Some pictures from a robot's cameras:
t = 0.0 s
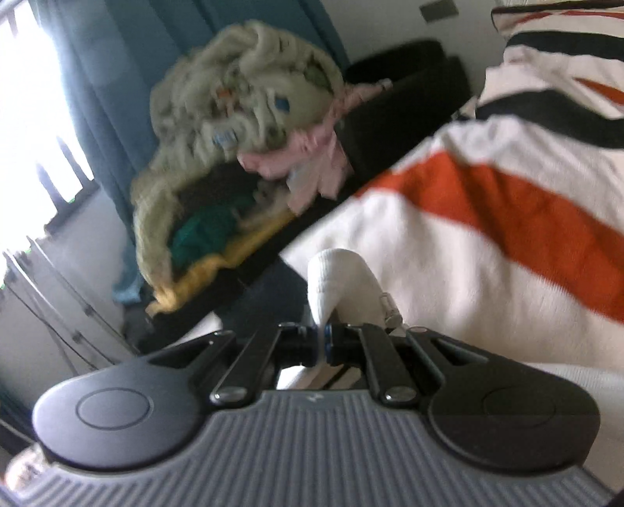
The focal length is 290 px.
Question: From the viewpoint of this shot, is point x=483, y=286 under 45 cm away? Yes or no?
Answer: Yes.

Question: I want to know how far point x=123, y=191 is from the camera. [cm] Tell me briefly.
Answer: Approximately 111.5 cm.

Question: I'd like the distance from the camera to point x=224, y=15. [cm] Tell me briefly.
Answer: Its depth is about 115.3 cm.

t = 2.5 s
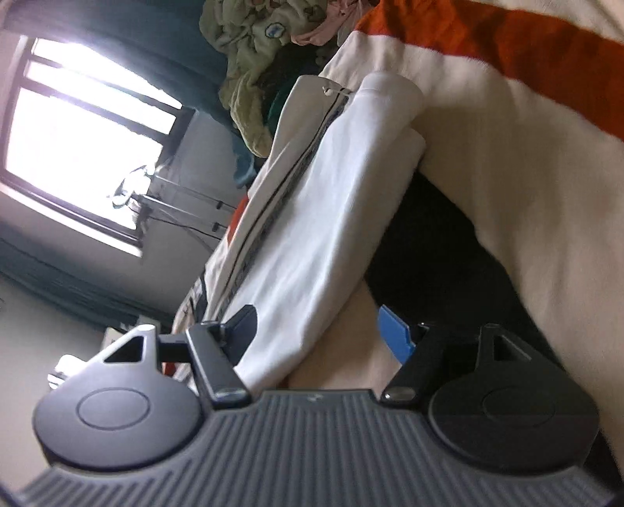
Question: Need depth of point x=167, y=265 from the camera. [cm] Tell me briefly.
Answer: It's roughly 191.5 cm from the lens.

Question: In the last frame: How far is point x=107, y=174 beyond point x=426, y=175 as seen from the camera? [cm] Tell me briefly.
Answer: Something like 141.8 cm.

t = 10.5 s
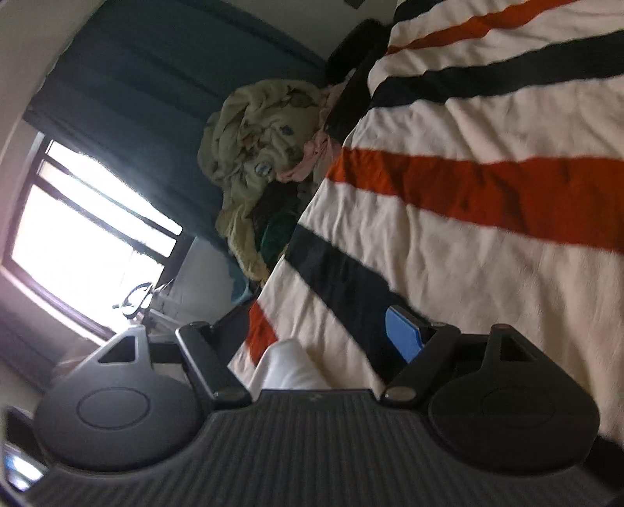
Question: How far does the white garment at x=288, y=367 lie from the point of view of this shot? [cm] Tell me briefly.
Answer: I'd say 39.5 cm.

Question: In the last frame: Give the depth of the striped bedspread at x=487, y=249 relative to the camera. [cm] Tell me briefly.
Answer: Maybe 26.7 cm.

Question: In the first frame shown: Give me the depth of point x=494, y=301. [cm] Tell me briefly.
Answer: Around 17.4 cm.

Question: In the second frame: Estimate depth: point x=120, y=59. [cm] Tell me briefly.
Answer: 109.2 cm from the camera.

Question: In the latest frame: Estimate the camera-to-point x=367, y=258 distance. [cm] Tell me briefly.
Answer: 45.8 cm or so.

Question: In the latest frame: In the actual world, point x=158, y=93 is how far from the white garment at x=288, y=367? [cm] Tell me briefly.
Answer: About 197.0 cm, straight-line.

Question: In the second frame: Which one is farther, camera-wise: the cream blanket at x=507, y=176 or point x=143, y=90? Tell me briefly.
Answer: Point x=143, y=90, I'd say.

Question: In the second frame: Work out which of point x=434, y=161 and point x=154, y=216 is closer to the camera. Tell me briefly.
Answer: Point x=434, y=161 is closer.

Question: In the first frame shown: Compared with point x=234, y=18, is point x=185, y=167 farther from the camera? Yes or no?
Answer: No.

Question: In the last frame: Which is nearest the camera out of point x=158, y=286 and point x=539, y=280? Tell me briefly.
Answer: Point x=539, y=280 is nearer the lens.

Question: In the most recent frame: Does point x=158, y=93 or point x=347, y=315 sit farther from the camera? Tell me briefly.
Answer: Point x=158, y=93 sits farther back.

